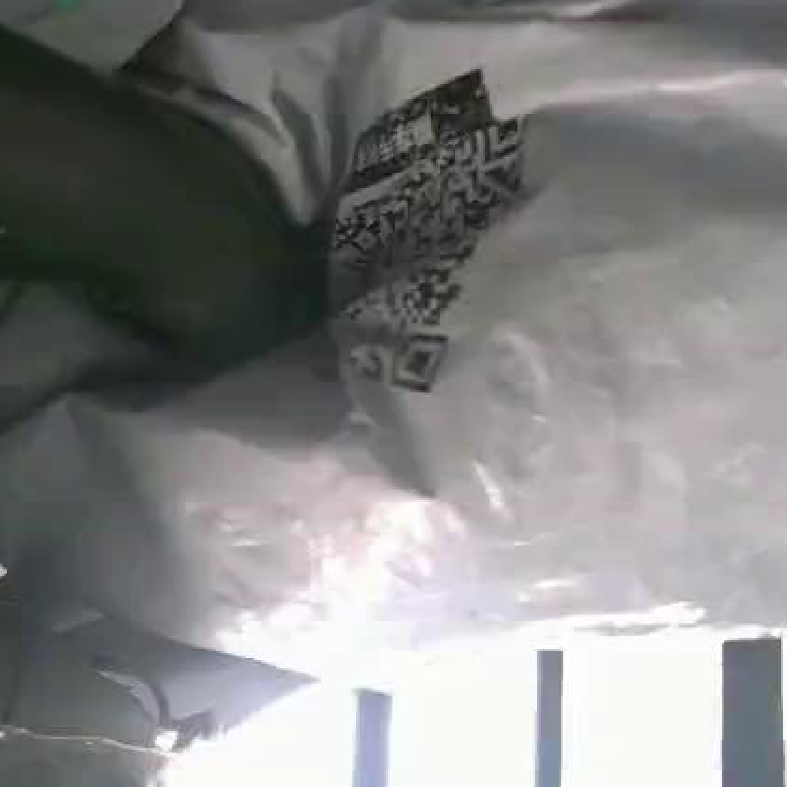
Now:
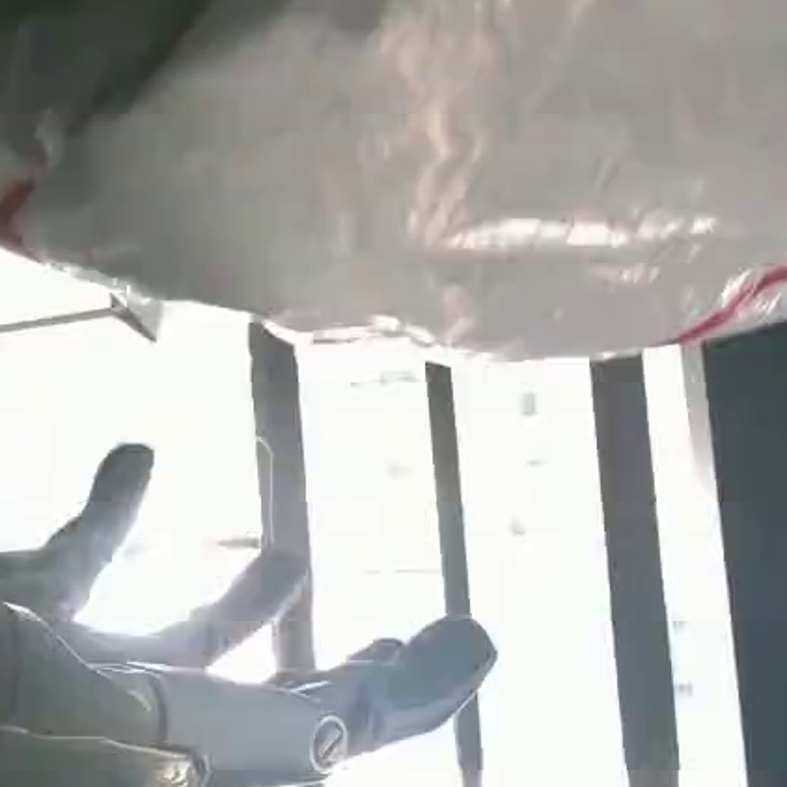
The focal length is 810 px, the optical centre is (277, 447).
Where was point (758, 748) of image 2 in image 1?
out of view
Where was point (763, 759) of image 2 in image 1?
out of view
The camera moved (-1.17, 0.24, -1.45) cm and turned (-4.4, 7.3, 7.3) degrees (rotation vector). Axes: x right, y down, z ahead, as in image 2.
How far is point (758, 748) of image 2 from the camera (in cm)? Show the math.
Match in image 1: out of view, so can't triangulate
Depth: about 38.4 cm
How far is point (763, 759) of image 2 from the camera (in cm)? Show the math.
Match in image 1: out of view, so can't triangulate
Depth: about 38.3 cm
